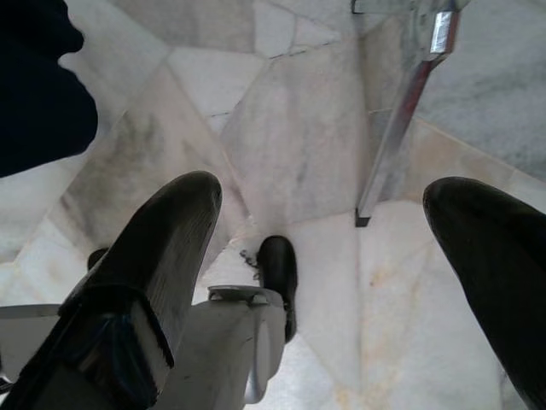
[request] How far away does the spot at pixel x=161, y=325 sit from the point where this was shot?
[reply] About 6.5 cm.
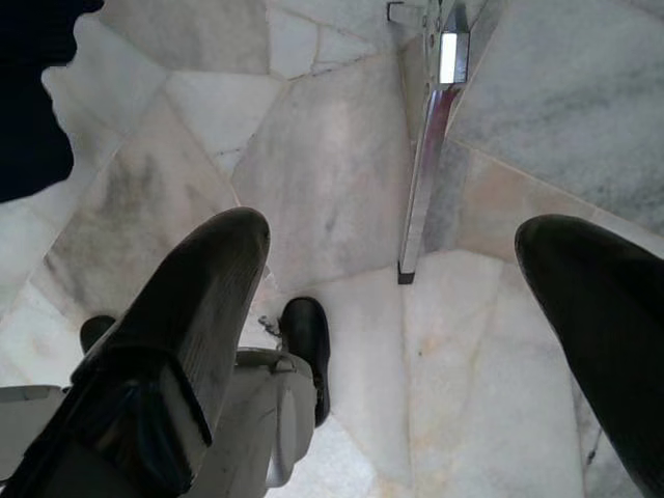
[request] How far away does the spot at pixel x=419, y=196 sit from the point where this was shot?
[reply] About 44.5 cm.
